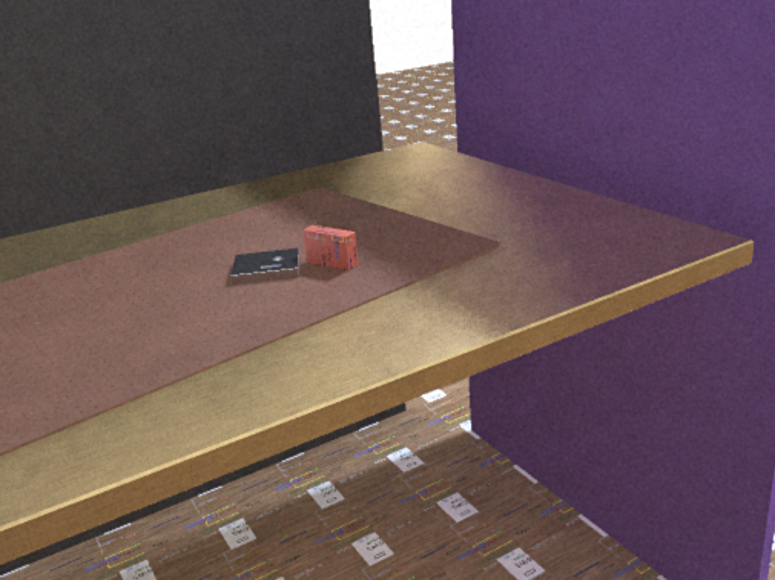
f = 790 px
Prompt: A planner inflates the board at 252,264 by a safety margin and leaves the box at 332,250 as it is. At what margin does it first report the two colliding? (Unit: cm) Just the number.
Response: 0.8

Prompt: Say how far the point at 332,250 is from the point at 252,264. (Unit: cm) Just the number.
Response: 8.7

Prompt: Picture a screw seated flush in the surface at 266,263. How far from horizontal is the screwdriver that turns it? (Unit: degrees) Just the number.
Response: 89

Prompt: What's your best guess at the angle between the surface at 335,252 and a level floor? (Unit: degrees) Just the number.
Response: 90

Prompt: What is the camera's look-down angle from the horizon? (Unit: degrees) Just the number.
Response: 24

